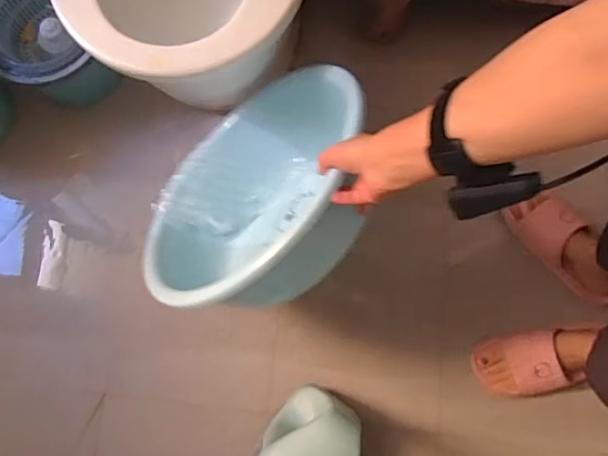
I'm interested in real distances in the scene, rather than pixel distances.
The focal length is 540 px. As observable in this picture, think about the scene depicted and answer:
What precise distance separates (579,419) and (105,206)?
98.1 cm

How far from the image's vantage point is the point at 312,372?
1.014m

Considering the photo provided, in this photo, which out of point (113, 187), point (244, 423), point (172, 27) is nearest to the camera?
point (172, 27)

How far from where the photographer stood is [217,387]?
1002 mm

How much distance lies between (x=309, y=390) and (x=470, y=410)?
0.330m

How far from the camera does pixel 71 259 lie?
103.7 centimetres

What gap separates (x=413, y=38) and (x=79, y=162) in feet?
2.314

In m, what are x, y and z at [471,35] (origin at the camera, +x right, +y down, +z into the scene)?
(0.305, -0.355, 1.020)

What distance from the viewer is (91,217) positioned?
1068mm

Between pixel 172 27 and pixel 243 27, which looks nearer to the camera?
pixel 243 27

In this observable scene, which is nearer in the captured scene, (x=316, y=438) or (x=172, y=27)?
(x=316, y=438)

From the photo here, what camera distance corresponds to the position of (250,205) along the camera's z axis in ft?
3.062

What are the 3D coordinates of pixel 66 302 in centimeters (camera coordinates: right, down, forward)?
(-45.4, 14.1, 100.5)

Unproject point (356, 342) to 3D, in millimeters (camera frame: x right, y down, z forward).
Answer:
(95, 218, 1053)

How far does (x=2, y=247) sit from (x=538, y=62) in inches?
39.12

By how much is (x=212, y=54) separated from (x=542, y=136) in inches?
17.81

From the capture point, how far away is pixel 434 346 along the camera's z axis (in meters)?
1.077

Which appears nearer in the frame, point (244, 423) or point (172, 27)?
point (172, 27)

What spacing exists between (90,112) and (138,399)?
58.1 centimetres

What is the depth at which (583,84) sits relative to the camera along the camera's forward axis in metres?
0.329

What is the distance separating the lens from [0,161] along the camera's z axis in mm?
1050

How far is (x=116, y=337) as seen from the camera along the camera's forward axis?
1000 mm

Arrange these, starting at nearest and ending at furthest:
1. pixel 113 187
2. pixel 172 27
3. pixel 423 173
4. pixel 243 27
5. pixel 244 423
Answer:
pixel 423 173 → pixel 243 27 → pixel 172 27 → pixel 244 423 → pixel 113 187
